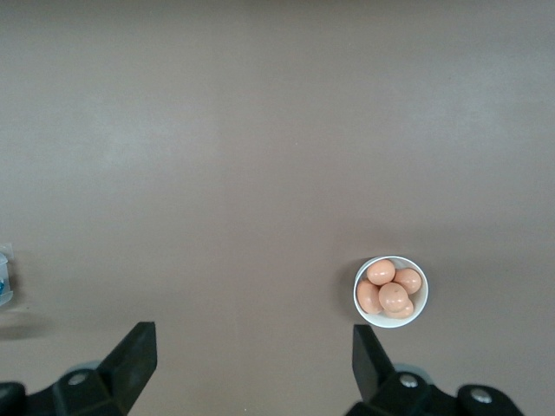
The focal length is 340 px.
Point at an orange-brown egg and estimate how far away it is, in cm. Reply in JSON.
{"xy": [367, 290], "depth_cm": 53.0}
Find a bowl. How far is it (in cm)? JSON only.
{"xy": [380, 320], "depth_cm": 53.4}
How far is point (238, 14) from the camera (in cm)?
52.4
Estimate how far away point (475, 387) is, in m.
0.100
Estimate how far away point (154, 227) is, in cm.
56.6
